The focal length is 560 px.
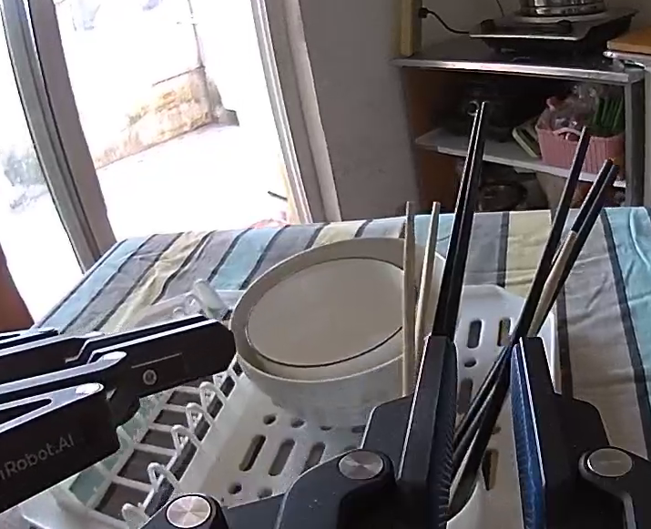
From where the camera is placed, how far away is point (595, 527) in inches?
2.61

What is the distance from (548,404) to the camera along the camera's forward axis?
0.09m

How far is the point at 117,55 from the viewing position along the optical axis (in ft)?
9.03

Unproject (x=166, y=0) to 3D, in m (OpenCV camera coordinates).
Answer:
(-0.971, -1.412, 2.817)

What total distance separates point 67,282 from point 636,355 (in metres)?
1.32

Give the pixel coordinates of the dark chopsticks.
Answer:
(461, 242)

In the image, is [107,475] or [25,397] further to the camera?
[107,475]

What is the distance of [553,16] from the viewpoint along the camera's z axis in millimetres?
1214

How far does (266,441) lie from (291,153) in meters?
1.26

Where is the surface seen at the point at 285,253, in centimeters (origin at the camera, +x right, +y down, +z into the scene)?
(-4.4, -1.1, 61.4)

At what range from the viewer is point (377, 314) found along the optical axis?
386 millimetres

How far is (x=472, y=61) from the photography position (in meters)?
1.31

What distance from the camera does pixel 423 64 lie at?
1437 mm

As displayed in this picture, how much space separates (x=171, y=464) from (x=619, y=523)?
14.11 inches

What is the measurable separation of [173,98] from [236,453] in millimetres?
3237

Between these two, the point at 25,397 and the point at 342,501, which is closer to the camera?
the point at 342,501

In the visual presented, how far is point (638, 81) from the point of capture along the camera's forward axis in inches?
39.72

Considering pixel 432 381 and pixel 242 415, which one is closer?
pixel 432 381
